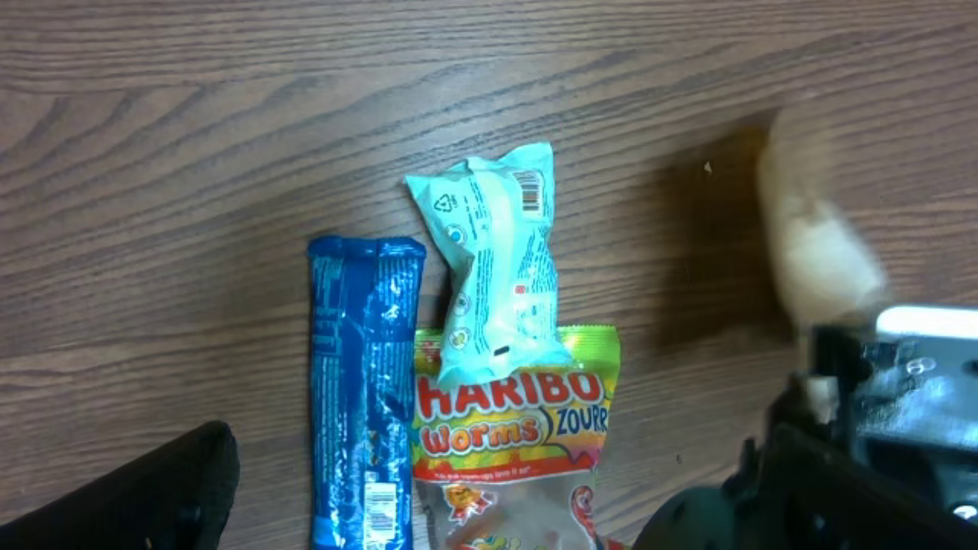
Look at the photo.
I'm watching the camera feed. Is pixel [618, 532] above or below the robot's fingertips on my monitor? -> In the image, pixel [618, 532] is below the robot's fingertips.
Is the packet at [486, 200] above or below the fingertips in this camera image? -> In the camera image, the packet at [486, 200] is above the fingertips.
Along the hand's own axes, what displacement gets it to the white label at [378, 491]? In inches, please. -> The gripper should go 2.4 inches left, 6.0 inches down and 4.8 inches forward.
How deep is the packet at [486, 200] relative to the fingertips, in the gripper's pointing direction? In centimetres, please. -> I'd say 17.4 centimetres.
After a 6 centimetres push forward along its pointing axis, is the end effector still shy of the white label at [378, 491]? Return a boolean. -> True
